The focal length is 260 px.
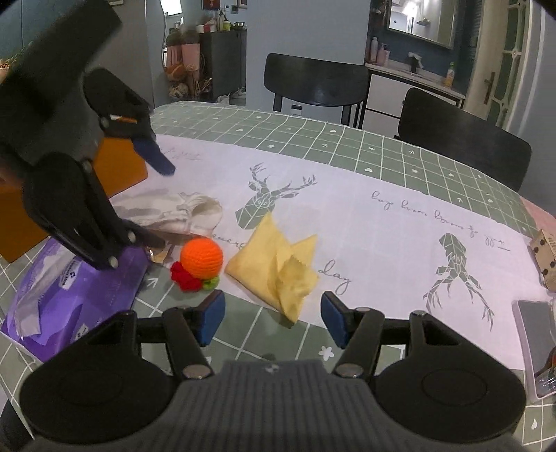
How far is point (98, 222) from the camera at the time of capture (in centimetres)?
14.6

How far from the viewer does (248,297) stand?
0.245 meters

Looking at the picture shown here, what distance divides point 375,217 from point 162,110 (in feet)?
2.198

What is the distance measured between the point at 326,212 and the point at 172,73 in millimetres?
2767

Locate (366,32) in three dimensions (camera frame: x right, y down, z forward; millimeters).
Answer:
(603, -1345, 1263)

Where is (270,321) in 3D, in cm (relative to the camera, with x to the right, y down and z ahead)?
(-0.5, 7.9, 22.8)

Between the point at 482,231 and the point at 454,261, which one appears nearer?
the point at 454,261

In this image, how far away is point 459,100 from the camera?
1326mm

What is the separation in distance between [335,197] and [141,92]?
266.5cm

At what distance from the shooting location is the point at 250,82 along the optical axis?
185.1 cm

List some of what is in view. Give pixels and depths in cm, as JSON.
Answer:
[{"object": "white runner", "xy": [382, 236], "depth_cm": 31.3}, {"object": "orange crochet ball", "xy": [202, 259], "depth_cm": 22.6}, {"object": "purple packet", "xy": [70, 296], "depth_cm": 14.5}, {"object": "yellow cloth", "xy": [275, 269], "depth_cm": 25.3}, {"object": "green tablecloth", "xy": [313, 136], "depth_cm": 52.2}]

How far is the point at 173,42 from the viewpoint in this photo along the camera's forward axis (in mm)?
2158

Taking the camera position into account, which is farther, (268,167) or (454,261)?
(268,167)

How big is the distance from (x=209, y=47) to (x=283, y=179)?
290.6cm

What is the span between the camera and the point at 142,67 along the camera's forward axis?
6.483 feet

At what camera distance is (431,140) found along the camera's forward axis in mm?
545

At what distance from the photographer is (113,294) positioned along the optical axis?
18.8cm

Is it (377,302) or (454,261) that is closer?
(377,302)
